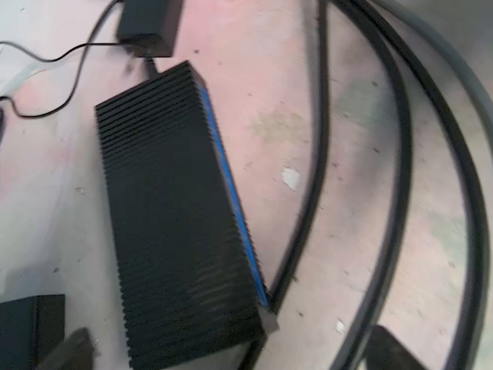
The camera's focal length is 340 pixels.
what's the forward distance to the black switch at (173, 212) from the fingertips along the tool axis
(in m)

0.080

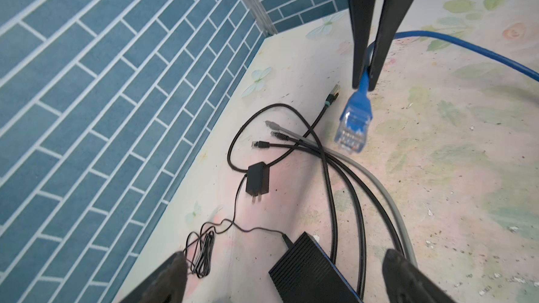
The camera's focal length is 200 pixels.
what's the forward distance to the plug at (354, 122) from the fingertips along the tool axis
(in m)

0.025

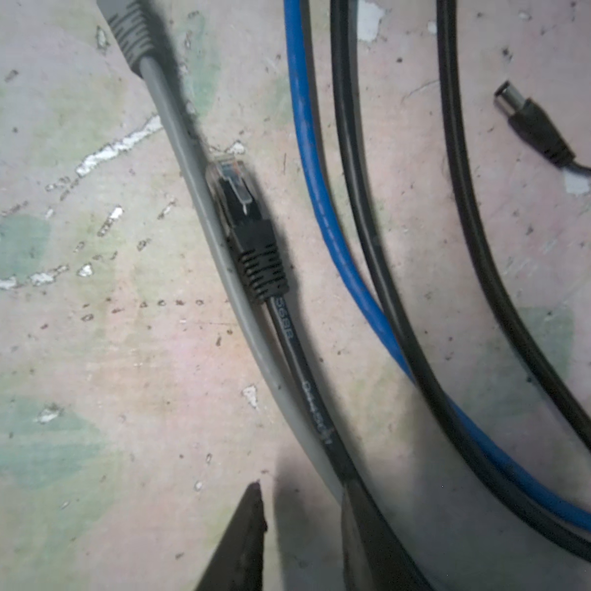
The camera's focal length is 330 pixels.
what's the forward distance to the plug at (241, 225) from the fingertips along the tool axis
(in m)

0.039

